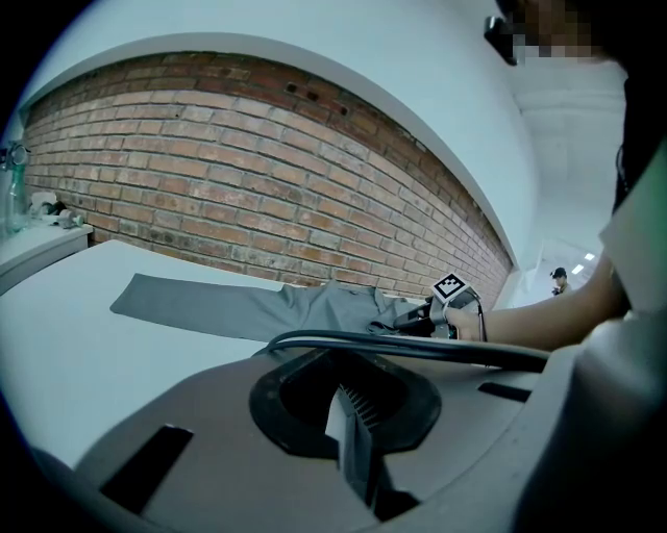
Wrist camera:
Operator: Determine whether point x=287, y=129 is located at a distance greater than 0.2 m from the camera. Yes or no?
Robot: yes
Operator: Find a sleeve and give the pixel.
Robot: x=199, y=305
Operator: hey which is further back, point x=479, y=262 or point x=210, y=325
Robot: point x=479, y=262
